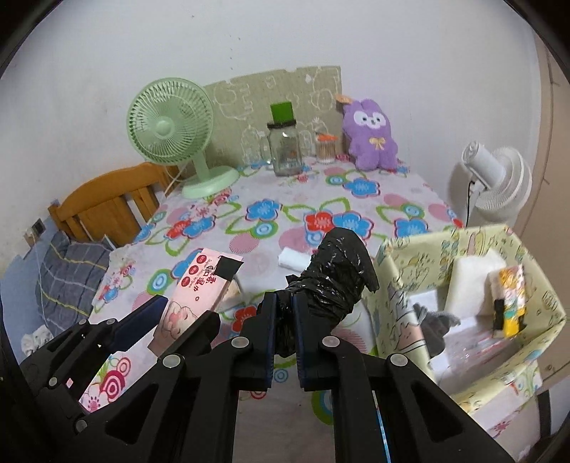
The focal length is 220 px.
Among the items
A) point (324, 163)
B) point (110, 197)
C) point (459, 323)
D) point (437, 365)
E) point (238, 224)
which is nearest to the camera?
point (437, 365)

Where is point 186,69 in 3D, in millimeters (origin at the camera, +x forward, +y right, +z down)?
(451, -290, -521)

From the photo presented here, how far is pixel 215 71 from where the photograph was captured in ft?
1.54

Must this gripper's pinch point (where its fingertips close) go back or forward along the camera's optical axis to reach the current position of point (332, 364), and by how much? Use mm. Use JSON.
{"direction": "back", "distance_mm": 59}

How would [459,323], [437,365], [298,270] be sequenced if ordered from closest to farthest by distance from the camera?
1. [437,365]
2. [459,323]
3. [298,270]

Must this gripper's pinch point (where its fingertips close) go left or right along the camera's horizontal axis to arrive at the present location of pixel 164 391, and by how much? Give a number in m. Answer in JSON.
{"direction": "left", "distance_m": 0.039}

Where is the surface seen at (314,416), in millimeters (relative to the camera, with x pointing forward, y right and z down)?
(161, 30, 165)

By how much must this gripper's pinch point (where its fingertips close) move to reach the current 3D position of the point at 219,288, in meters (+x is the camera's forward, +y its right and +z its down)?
(0.011, -0.043, -0.007)

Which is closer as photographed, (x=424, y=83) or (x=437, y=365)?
(x=437, y=365)

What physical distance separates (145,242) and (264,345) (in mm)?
470

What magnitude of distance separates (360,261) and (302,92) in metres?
0.58

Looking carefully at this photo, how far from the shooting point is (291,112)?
45.9cm

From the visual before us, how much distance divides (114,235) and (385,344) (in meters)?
1.12

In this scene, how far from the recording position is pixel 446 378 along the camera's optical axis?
147 mm

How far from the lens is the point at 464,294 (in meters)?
0.17

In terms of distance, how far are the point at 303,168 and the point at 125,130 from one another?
0.65 metres

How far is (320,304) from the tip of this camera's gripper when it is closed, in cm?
3.3

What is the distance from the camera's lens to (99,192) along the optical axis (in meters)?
0.67

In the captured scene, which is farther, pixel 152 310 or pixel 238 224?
pixel 238 224

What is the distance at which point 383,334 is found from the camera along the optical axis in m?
0.17

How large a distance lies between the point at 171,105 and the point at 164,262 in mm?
324

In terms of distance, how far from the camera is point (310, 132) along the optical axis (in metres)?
0.60

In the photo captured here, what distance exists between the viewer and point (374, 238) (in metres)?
0.33

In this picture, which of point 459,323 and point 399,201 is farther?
point 399,201

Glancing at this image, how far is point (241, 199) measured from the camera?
49.3 cm

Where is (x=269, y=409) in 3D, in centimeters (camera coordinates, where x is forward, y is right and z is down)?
(17.2, -1.4, 16.4)

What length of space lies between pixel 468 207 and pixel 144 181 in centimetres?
116.1
